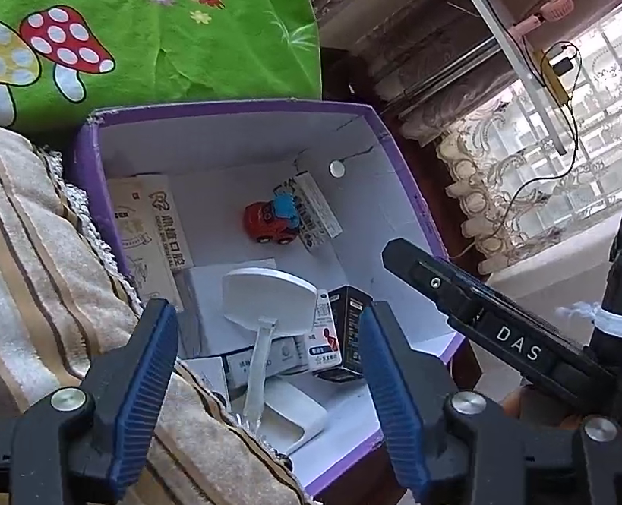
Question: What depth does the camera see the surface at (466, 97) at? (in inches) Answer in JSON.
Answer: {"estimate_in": 62.7}

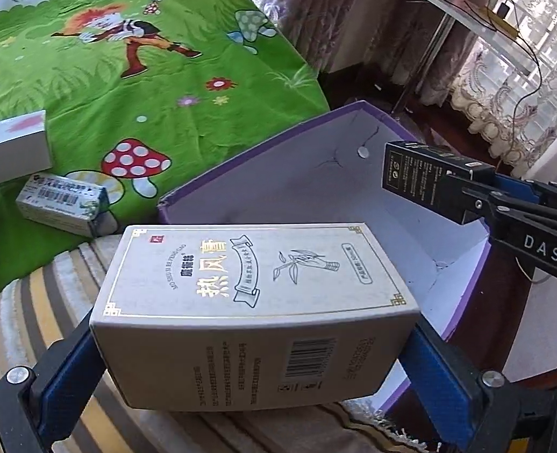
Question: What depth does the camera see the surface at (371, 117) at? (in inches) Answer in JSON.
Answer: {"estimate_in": 16.1}

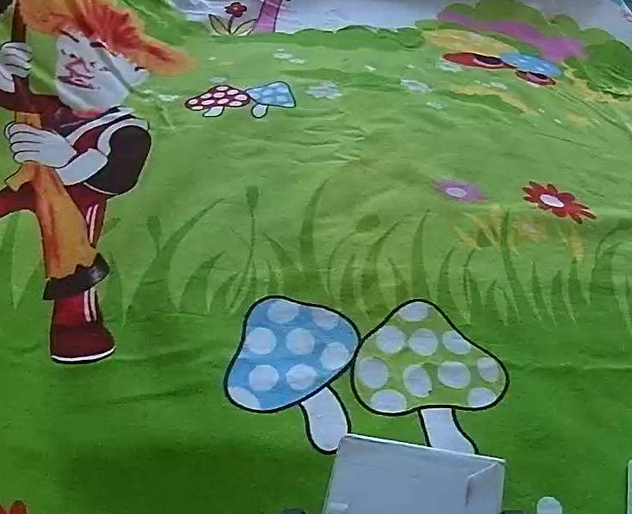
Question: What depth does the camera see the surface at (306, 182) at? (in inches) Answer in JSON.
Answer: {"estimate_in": 9.9}

